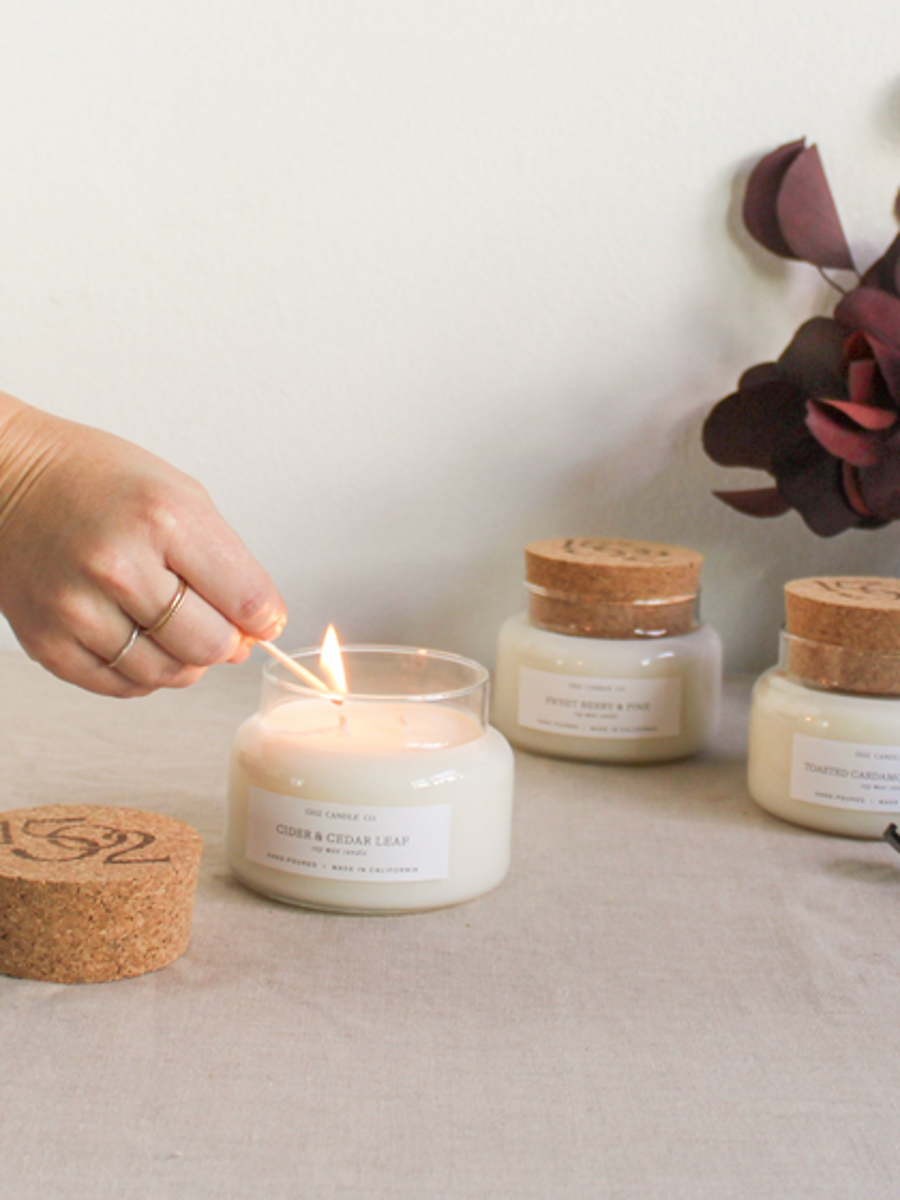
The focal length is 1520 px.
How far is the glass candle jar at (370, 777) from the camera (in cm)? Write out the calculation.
Edge pixels: (228, 777), (514, 777)
Actual span ≈ 14.1 cm
Span in the image = 514 − 228 = 286 px
Depth = focal length × actual span ÷ span in the image = 1520 × 14.1 ÷ 286 = 74.9 cm
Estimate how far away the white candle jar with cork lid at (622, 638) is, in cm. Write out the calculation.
Edge pixels: (495, 654), (721, 654)
Actual span ≈ 15.3 cm
Span in the image = 721 − 495 = 226 px
Depth = focal length × actual span ÷ span in the image = 1520 × 15.3 ÷ 226 = 102.9 cm
